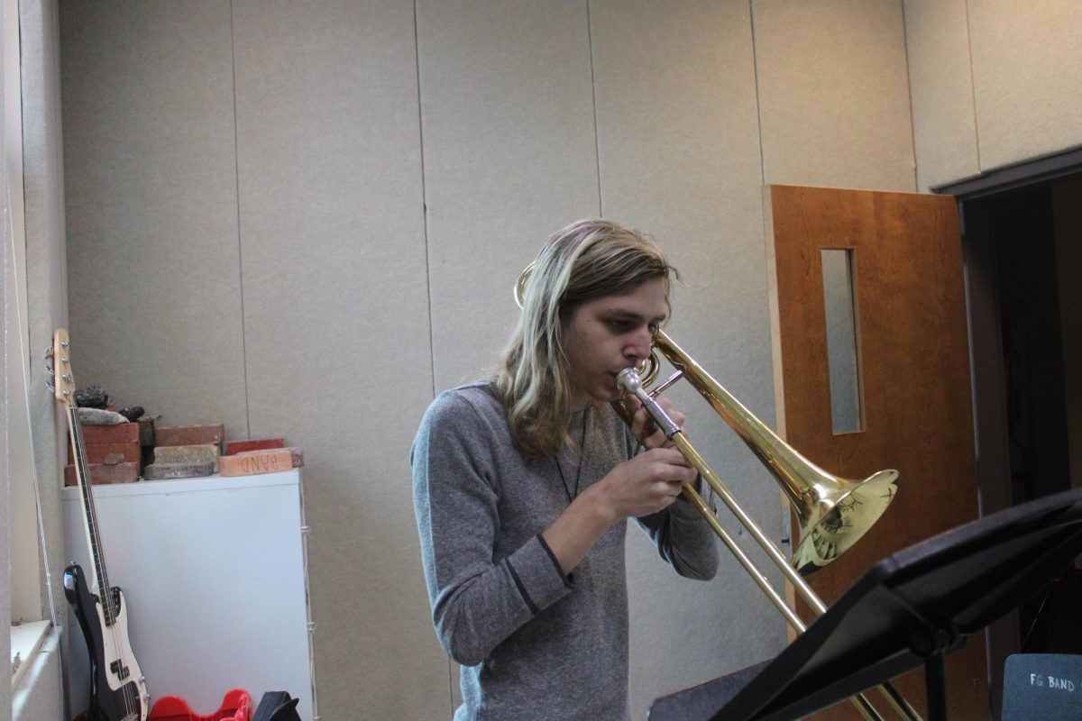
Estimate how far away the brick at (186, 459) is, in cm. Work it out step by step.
Opposite edges: (153, 451), (218, 458)
Physical size ~ 17.8 cm
Size in pixels = sqrt((218 - 153)**2 + (458 - 451)**2) = 65 px
Focal length ~ 860 px
Distance from the camera = focal length * physical size / size in pixels = 860 * 17.8 / 65 = 235.5 cm
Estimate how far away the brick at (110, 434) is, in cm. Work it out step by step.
Opposite edges: (82, 434), (140, 432)
Physical size ~ 15.4 cm
Size in pixels = sqrt((140 - 82)**2 + (434 - 432)**2) = 58 px
Distance from the camera = focal length * physical size / size in pixels = 860 * 15.4 / 58 = 228.3 cm
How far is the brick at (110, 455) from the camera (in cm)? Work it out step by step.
Opposite edges: (86, 453), (141, 453)
Physical size ~ 14.5 cm
Size in pixels = 141 - 86 = 55 px
Distance from the camera = focal length * physical size / size in pixels = 860 * 14.5 / 55 = 226.7 cm
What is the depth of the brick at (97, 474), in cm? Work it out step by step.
Opposite edges: (63, 474), (140, 472)
Physical size ~ 19.9 cm
Size in pixels = sqrt((140 - 63)**2 + (474 - 472)**2) = 77 px
Distance from the camera = focal length * physical size / size in pixels = 860 * 19.9 / 77 = 222.3 cm
